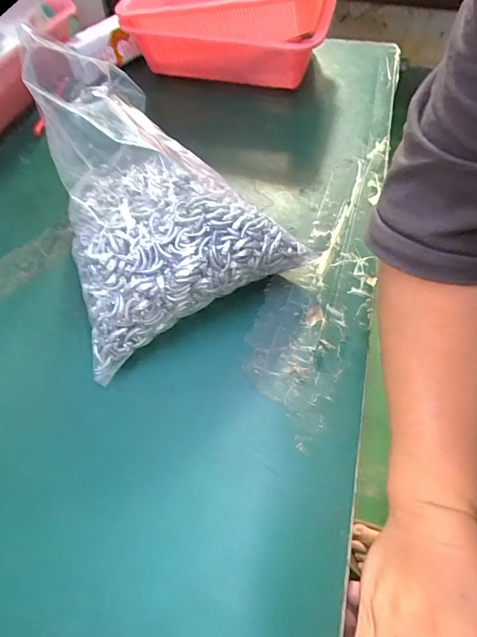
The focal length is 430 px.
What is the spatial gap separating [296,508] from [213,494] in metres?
0.06

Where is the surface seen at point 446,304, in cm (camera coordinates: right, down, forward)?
(12.8, -0.8, 26.3)

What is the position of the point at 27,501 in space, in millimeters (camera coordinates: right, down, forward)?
(-145, 126, 295)

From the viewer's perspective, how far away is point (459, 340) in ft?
0.87

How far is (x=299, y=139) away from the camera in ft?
1.70

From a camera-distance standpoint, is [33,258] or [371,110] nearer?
[33,258]

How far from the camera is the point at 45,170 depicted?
0.48m

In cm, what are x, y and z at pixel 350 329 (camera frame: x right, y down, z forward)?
(9.5, 0.9, 36.3)

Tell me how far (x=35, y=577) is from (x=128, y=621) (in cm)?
6.6

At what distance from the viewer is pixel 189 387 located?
33.8 centimetres

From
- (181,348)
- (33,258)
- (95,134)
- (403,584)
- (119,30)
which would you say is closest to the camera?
(403,584)

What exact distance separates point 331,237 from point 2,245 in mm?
327

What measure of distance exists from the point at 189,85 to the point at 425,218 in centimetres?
45.8

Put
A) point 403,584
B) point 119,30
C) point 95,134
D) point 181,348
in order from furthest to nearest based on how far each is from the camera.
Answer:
point 119,30
point 181,348
point 95,134
point 403,584

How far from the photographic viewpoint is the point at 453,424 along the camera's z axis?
263 millimetres

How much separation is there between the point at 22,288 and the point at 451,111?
0.37 m

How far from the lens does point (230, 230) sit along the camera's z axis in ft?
1.07

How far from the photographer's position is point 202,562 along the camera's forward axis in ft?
0.89

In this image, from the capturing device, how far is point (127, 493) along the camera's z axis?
0.968ft

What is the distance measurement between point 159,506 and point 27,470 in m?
0.10

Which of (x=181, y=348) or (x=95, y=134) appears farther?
(x=181, y=348)

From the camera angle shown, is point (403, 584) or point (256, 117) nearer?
point (403, 584)

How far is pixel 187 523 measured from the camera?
0.28 meters
